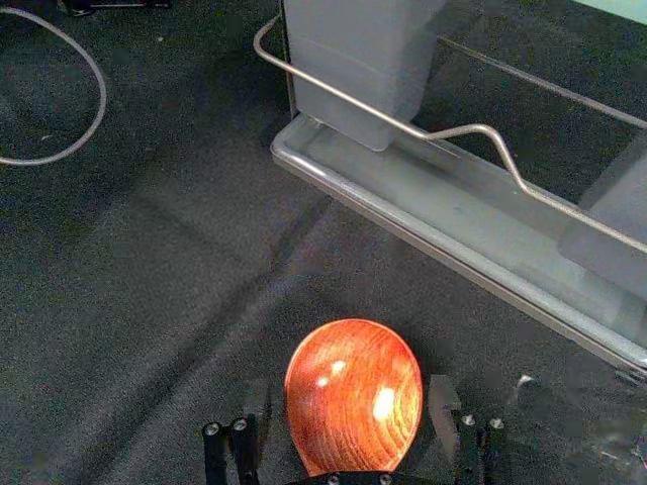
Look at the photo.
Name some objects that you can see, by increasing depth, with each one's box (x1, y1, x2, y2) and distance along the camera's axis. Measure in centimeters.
- gray plastic container: [559, 132, 647, 300]; 14.4 cm
- gray plastic container: [285, 0, 446, 151]; 16.0 cm

